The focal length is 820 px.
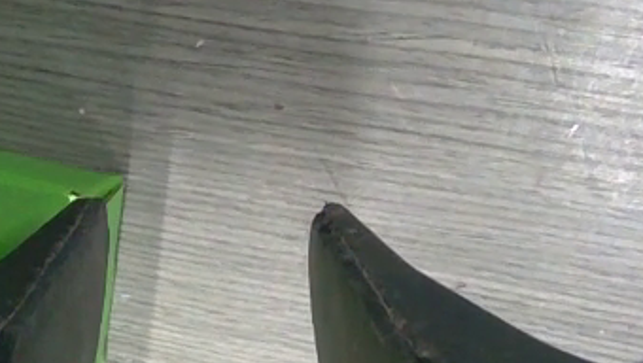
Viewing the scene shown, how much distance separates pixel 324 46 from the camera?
0.173m

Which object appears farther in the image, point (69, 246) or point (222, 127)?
point (222, 127)

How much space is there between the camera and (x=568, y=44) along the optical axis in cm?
16.9

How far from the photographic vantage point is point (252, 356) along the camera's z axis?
0.677 feet

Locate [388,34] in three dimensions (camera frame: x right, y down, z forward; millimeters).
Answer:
(14, -31, 171)

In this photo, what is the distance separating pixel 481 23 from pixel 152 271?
0.096 metres

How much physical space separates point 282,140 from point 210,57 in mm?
24

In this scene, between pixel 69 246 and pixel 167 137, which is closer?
pixel 69 246

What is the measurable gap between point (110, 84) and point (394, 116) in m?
0.063

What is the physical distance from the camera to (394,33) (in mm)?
171

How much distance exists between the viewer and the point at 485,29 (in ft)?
0.555

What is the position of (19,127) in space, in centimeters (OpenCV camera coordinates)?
(-7.1, -1.3, 18.6)

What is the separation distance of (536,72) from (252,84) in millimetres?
59

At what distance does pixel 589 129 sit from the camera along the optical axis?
17.6cm

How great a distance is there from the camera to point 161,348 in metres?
0.208

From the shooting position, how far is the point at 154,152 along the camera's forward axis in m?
0.186

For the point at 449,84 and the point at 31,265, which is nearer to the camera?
the point at 31,265

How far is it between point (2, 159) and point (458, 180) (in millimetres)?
103

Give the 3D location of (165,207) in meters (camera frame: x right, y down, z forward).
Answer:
(-0.037, 0.006, 0.191)

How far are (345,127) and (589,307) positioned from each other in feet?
0.224

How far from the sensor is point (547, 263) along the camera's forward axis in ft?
0.622
